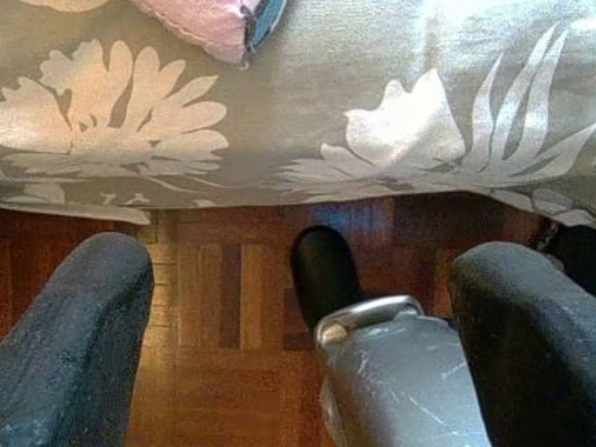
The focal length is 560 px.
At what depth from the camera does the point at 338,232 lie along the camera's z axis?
2.160ft

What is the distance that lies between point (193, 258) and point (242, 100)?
45.3 cm

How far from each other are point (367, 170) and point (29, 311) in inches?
8.09

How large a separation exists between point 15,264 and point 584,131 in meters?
0.621

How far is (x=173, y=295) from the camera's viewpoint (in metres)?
0.664

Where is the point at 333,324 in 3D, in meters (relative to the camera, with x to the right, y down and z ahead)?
(0.017, 0.052, 0.289)

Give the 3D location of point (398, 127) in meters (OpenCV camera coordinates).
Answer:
(0.042, -0.041, 0.243)

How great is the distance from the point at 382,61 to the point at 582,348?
0.176 meters

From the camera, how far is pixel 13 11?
8.20 inches

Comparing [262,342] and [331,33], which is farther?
[262,342]

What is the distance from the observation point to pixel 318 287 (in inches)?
24.44

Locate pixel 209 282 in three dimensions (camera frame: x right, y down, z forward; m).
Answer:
(-0.108, 0.070, 0.663)

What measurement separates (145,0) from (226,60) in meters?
0.036

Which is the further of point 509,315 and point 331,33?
point 331,33

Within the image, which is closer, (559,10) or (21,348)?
(21,348)

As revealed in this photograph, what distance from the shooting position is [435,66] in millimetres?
228

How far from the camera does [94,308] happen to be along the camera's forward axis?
0.230 feet

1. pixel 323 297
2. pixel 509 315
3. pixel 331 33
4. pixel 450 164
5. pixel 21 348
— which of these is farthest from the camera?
pixel 323 297

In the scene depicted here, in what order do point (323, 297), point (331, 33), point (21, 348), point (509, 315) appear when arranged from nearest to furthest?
1. point (21, 348)
2. point (509, 315)
3. point (331, 33)
4. point (323, 297)

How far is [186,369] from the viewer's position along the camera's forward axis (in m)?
0.670

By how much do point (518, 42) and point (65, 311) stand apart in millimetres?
211

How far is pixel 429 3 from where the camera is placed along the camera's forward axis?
0.218 metres

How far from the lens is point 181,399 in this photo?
673mm
